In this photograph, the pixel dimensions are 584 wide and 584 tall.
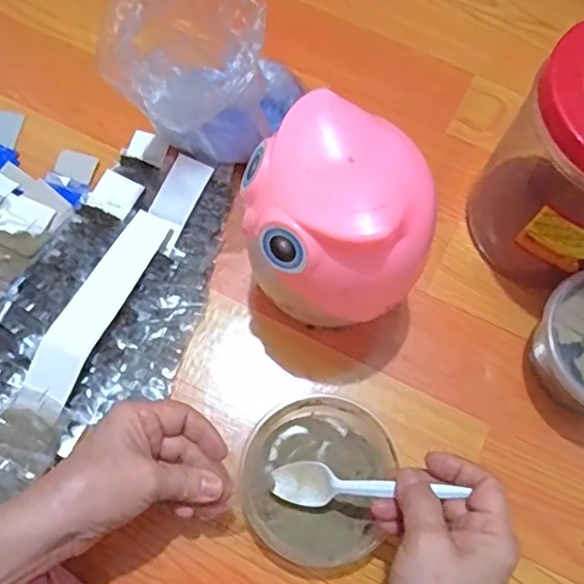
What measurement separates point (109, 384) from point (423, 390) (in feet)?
0.821

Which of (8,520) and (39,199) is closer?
(8,520)

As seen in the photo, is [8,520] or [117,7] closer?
[8,520]

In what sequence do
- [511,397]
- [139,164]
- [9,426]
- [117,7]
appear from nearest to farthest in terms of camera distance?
[117,7] → [9,426] → [511,397] → [139,164]

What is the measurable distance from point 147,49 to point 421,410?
0.353 meters

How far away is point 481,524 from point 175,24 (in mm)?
403

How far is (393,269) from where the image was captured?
35.9 cm

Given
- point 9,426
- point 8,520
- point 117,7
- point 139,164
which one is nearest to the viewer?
point 8,520

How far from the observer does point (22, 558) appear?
0.315 m

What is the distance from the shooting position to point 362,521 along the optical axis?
0.430 m

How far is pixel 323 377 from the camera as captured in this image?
476 mm

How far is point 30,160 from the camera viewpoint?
1.867 ft

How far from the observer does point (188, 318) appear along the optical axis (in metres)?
0.484

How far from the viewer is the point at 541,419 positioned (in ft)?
1.543

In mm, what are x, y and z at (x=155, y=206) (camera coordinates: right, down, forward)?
(-118, -74, 507)

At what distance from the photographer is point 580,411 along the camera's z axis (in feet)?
1.535

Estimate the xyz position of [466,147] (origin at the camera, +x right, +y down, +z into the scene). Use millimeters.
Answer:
(166, -138, 556)

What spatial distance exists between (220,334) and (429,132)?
27.9cm

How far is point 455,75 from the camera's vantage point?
1.905 ft

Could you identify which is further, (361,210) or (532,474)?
(532,474)

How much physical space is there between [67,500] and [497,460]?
1.031ft

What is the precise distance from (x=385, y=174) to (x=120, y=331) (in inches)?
9.61

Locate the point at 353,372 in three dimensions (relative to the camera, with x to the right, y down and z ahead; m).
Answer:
(0.051, 0.066, 0.479)
